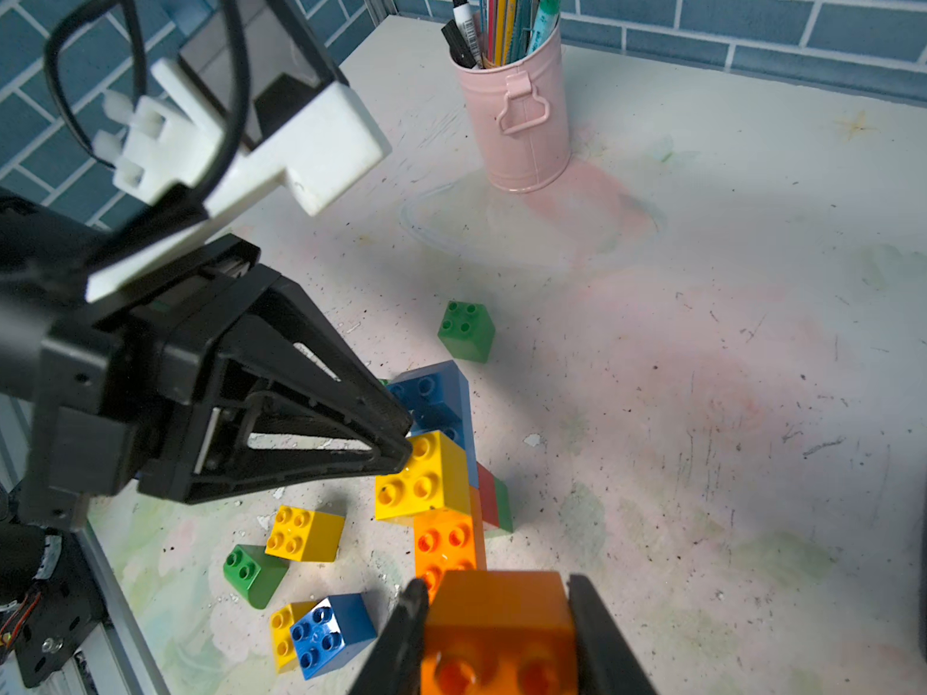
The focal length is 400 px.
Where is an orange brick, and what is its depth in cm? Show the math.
Position in the image: (501, 647)
Endpoints: (425, 639), (575, 639)
Span in the image = 575 - 425 = 150 px
Actual span ≈ 2.8 cm
Distance from the camera = focal length · actual span / span in the image = 400 · 2.8 / 150 = 7.5 cm
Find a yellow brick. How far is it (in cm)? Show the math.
Position in the image: (304, 539)
Endpoints: (273, 528), (339, 543)
Span in the image = √((339 - 273)² + (543 - 528)²) = 68 px
Actual span ≈ 4.8 cm
Distance from the camera = focal length · actual span / span in the image = 400 · 4.8 / 68 = 28.2 cm
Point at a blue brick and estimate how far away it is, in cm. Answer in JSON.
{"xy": [331, 632], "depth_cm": 24.9}
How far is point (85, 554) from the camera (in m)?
0.374
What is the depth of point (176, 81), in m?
0.104
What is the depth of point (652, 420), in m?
0.294
